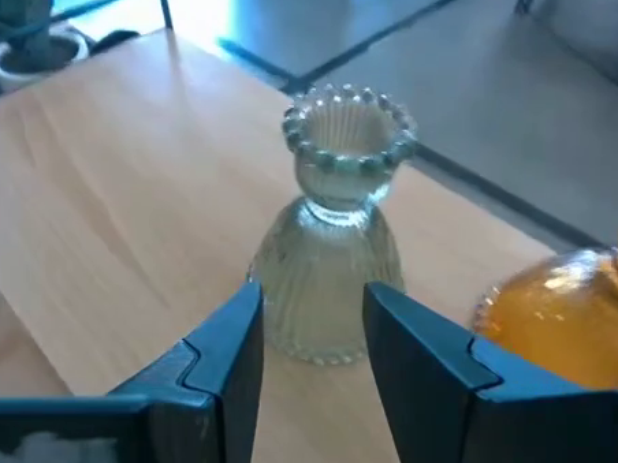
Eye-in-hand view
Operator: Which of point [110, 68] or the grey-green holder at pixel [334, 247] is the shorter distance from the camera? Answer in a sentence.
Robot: When point [110, 68] and the grey-green holder at pixel [334, 247] are compared by distance to the camera, the closer is the grey-green holder at pixel [334, 247].
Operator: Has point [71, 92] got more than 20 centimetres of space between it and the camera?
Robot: Yes.
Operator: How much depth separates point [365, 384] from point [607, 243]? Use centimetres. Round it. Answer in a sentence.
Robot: Relative to point [365, 384], point [607, 243] is further back by 139 centimetres.
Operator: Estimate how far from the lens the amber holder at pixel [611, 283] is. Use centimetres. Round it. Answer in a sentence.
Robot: The range from the camera to the amber holder at pixel [611, 283] is 14 centimetres.
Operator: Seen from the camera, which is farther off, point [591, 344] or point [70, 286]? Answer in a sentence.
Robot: In terms of distance to the camera, between point [591, 344] and point [70, 286] the larger belongs to point [70, 286].
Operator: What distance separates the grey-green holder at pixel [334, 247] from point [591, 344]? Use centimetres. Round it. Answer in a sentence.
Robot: Between the grey-green holder at pixel [334, 247] and point [591, 344], the distance is 9 centimetres.
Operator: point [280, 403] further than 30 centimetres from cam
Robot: No.
